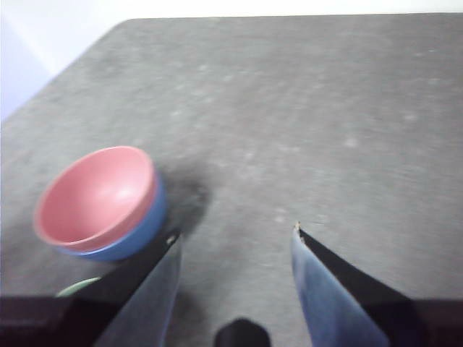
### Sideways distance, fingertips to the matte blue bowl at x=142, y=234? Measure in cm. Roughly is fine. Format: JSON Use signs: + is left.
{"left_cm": 11}

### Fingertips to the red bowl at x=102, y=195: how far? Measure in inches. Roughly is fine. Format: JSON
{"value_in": 15}

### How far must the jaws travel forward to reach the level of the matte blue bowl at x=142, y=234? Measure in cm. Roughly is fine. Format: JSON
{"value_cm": 21}

